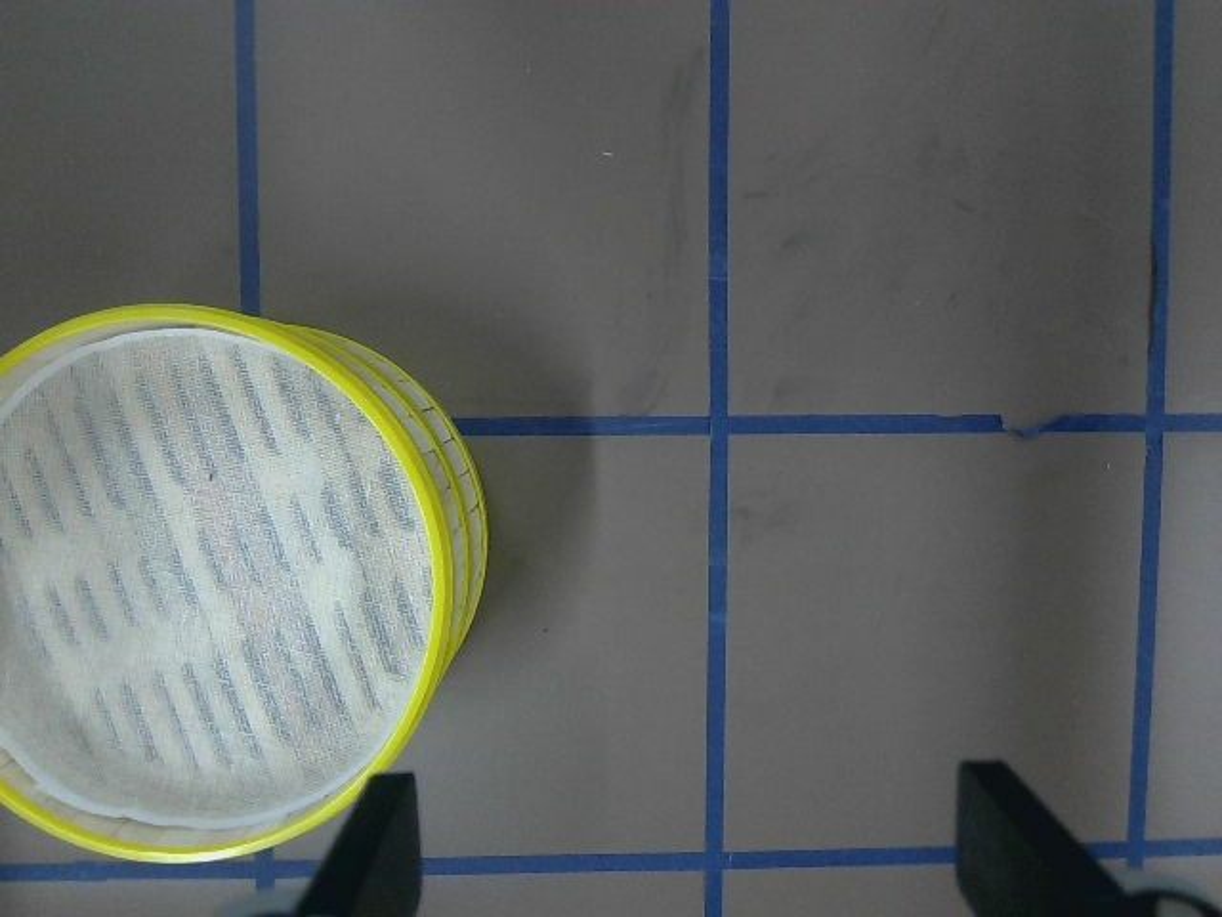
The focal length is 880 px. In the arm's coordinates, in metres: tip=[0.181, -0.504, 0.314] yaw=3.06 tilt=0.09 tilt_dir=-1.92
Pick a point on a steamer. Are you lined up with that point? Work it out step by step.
Steamer: at (222, 574)
Going straight down, the gripper lands at: (626, 566)
Offset right in the image ≈ -0.176 m
Offset up in the image ≈ 0.010 m
Image right, in the arm's axes = (cos(yaw), sin(yaw)) = (cos(3.06), sin(3.06)) = (-0.997, 0.082)
Image up, in the arm's axes = (-sin(yaw), cos(yaw)) = (-0.082, -0.997)
Move = offset right × image right + offset up × image up = -0.176 × (-0.997, 0.082) + 0.010 × (-0.082, -0.997) = (0.175, -0.024) m
New position = tip + move = (0.181, -0.504) + (0.175, -0.024) = (0.356, -0.528) m
Length of the move = √(0.175² + (-0.024)²) = 0.177 m
Lined up (within 0.02 m)? 0.177 ≥ 0.02, so no
